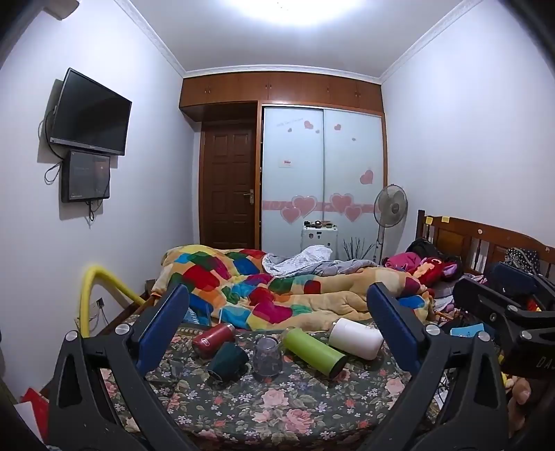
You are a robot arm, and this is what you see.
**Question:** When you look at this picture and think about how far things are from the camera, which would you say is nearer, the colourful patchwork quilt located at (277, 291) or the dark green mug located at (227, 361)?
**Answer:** the dark green mug

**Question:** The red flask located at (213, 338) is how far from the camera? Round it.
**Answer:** approx. 46 centimeters

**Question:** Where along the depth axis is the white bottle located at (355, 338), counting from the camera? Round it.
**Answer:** approx. 43 centimeters

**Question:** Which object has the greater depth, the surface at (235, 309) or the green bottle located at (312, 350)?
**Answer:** the surface at (235, 309)

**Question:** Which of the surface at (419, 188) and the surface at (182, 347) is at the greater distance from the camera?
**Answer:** the surface at (419, 188)

